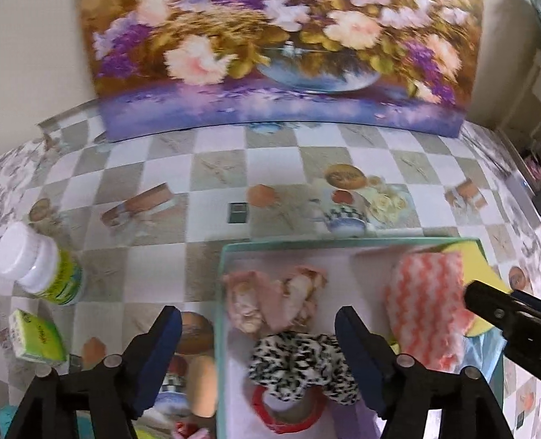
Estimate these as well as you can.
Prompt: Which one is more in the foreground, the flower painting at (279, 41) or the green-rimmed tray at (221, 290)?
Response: green-rimmed tray

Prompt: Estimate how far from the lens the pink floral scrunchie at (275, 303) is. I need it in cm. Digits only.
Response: 18.0

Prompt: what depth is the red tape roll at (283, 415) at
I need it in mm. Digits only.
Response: 165

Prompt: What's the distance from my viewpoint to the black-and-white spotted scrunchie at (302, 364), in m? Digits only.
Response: 0.147

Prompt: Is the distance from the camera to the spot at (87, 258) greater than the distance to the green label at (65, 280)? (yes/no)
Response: yes

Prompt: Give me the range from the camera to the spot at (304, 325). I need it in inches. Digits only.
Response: 7.4

